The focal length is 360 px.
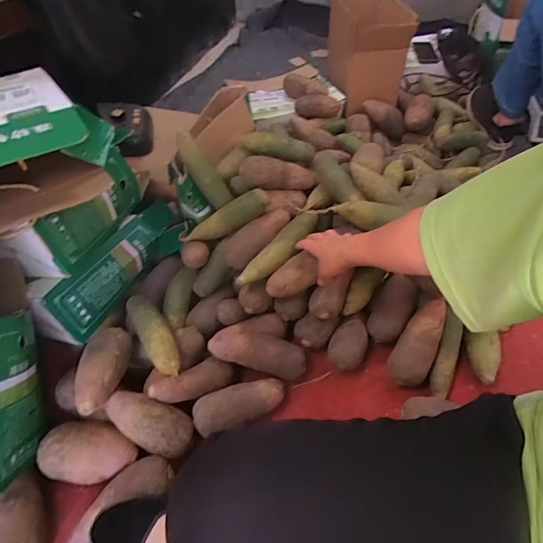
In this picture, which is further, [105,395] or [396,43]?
[396,43]

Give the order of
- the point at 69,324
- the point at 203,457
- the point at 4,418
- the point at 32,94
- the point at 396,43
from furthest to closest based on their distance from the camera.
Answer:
the point at 396,43 → the point at 69,324 → the point at 32,94 → the point at 4,418 → the point at 203,457

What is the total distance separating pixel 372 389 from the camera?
722 mm

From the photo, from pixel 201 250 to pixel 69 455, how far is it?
0.43 m

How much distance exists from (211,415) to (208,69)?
162.4cm

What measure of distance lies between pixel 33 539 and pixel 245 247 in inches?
22.42

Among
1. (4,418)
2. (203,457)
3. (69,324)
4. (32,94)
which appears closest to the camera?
(203,457)

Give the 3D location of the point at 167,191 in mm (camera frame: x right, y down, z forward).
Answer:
(-260, -201, 911)

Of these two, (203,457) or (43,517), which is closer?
(203,457)

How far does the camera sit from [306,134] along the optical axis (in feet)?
3.63

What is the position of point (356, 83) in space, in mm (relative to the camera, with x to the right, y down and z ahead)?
(300, -659, 1278)

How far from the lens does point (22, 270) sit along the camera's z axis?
0.66 m

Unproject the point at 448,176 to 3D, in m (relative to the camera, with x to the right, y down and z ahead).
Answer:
(0.421, -0.225, 0.865)

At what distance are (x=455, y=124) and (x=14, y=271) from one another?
1322mm

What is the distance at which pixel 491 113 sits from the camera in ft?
4.44

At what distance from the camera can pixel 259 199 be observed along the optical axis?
29.26 inches

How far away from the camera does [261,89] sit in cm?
131.3

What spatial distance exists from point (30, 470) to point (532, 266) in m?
0.75

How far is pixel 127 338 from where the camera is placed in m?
0.70

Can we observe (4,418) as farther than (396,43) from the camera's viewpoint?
No

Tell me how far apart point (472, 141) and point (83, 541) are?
135.3 centimetres

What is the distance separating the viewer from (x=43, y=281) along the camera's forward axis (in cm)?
66.2

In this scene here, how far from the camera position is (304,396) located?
0.72m
